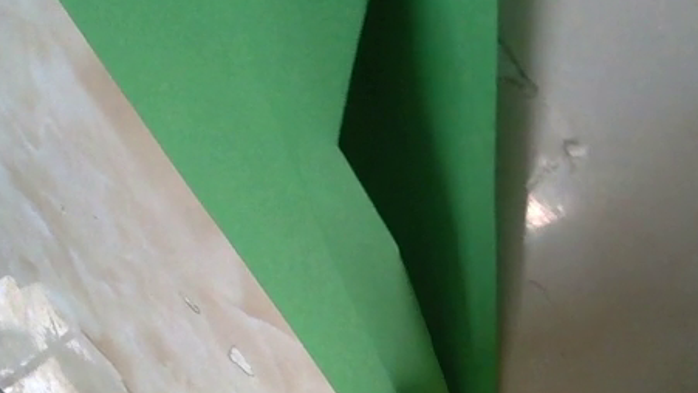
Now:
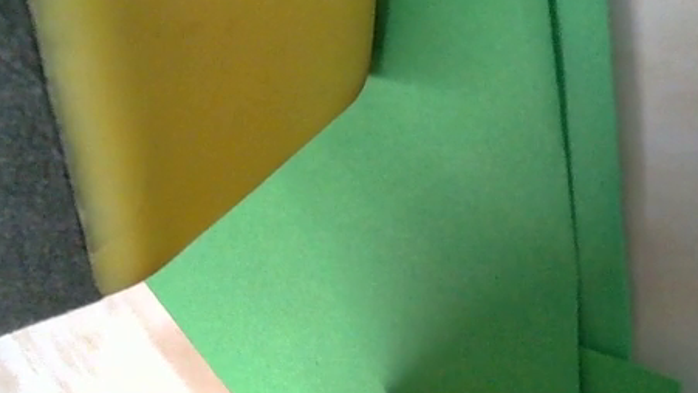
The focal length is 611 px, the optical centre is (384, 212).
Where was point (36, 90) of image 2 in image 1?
out of view
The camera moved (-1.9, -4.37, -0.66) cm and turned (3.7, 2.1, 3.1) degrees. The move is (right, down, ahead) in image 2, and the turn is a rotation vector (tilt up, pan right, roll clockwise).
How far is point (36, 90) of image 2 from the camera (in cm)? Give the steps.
Match in image 1: out of view, so can't triangulate
Depth by eye ≈ 4.3 cm
